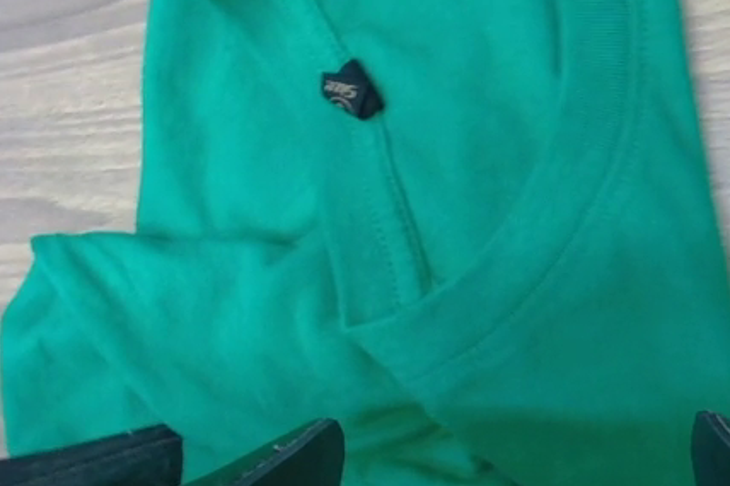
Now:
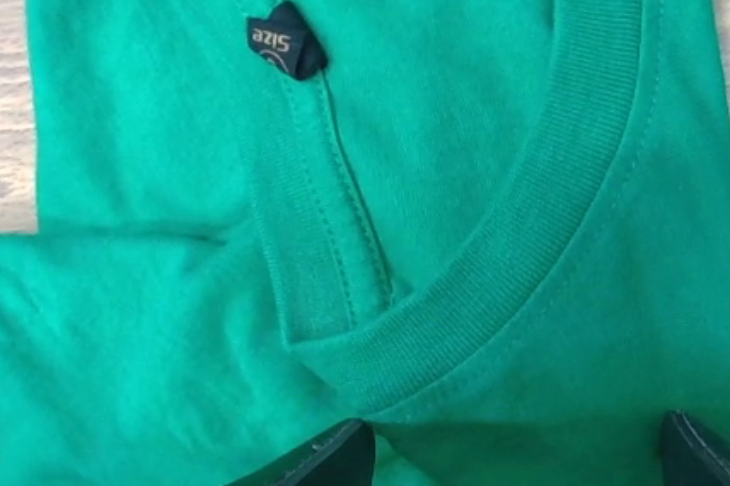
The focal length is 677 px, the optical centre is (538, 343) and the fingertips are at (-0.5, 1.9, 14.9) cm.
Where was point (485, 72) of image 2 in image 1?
[508, 110]
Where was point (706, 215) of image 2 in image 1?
[687, 219]
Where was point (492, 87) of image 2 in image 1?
[513, 122]
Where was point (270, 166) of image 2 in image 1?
[336, 187]
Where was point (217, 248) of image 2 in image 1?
[289, 250]
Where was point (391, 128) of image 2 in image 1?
[434, 155]
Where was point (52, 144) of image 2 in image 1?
[155, 174]
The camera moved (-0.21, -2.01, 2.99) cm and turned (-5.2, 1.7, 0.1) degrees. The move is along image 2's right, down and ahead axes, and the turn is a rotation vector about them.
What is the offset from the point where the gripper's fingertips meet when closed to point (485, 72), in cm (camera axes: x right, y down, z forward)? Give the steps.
In image 1: (508, 110)
Lens distortion: small
With the camera's turn undone = (508, 110) rotated by (5.2, -1.7, -0.1) degrees = (486, 38)
Disparity in y = 38 − 72 = -34 px
Pixels from centre = 38 − 343 = -305 px
Depth = (focal length × move down − pixels from centre × move ahead) ÷ disparity = (677 × (-2.01) − (-305) × 2.99) ÷ (-34) = (-1360.77 − (-911.95)) ÷ (-34) = -448.82 ÷ (-34) = 13.2 cm
Right of the camera = (x − centre x) × depth ÷ focal length = (485 − 538) × 13.2 ÷ 677 = -1.0 cm
Down from the camera = (y − centre y) × depth ÷ focal length = (72 − 343) × 13.2 ÷ 677 = -5.3 cm
Offset = (right, down, depth) − fingertips = (-1.0, -5.3, 13.2) − (-0.5, 1.9, 14.9) = (-0.5, -7.2, -1.7) cm
Between the fingers? no
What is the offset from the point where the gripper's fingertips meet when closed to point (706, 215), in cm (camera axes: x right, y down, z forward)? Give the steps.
In image 1: (687, 219)
Lens distortion: small
With the camera's turn undone = (687, 219) rotated by (5.2, -1.7, -0.1) degrees = (669, 155)
Disparity in y = 155 − 215 = -60 px
Pixels from centre = 155 − 343 = -188 px
Depth = (focal length × move down − pixels from centre × move ahead) ÷ disparity = (677 × (-2.01) − (-188) × 2.99) ÷ (-60) = (-1360.77 − (-562.12)) ÷ (-60) = -798.65 ÷ (-60) = 13.3 cm
Right of the camera = (x − centre x) × depth ÷ focal length = (706 − 538) × 13.3 ÷ 677 = 3.3 cm
Down from the camera = (y − centre y) × depth ÷ focal length = (215 − 343) × 13.3 ÷ 677 = -2.5 cm
Offset = (right, down, depth) − fingertips = (3.3, -2.5, 13.3) − (-0.5, 1.9, 14.9) = (3.8, -4.4, -1.6) cm
Between the fingers? no
